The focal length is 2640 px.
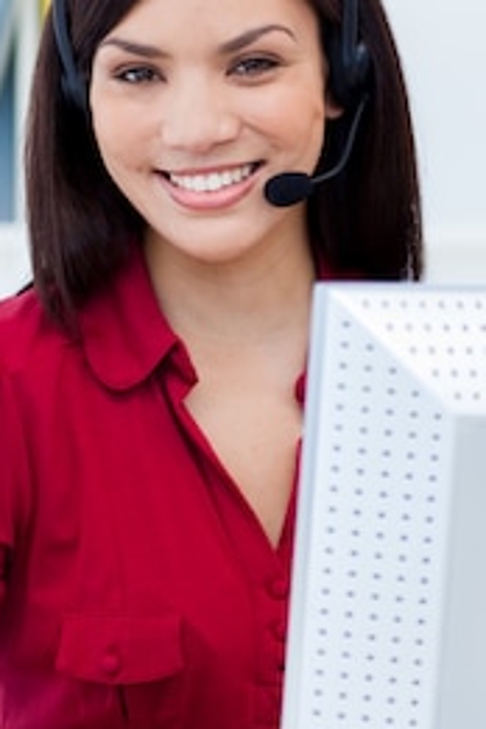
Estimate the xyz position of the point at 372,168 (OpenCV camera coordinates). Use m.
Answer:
(0.10, -0.15, 2.01)

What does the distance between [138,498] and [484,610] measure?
0.69m

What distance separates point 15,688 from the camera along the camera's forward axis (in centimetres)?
190

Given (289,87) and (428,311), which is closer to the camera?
(428,311)

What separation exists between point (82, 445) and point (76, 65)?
10.8 inches

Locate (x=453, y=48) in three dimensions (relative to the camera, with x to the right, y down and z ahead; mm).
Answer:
(243, -363, 3049)

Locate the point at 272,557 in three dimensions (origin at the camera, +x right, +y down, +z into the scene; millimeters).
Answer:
(21, 138, 1882)

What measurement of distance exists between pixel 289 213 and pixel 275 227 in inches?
0.9

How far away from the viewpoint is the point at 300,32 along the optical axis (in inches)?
75.3

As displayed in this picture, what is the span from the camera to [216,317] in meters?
1.96

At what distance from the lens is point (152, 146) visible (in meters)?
1.88

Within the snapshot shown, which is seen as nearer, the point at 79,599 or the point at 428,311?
the point at 428,311

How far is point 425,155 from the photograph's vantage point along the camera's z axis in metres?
3.06

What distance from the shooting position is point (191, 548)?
6.14 feet

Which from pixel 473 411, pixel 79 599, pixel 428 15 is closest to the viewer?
pixel 473 411

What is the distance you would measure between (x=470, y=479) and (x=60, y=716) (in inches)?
28.7

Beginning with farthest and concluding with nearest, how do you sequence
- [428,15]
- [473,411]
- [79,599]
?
1. [428,15]
2. [79,599]
3. [473,411]

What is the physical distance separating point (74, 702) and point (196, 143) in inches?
15.9

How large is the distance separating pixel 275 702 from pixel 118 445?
22cm

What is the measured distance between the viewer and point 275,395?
196 centimetres

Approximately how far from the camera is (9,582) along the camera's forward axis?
6.14 ft

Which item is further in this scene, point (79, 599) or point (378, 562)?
point (79, 599)

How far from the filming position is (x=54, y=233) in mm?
1947
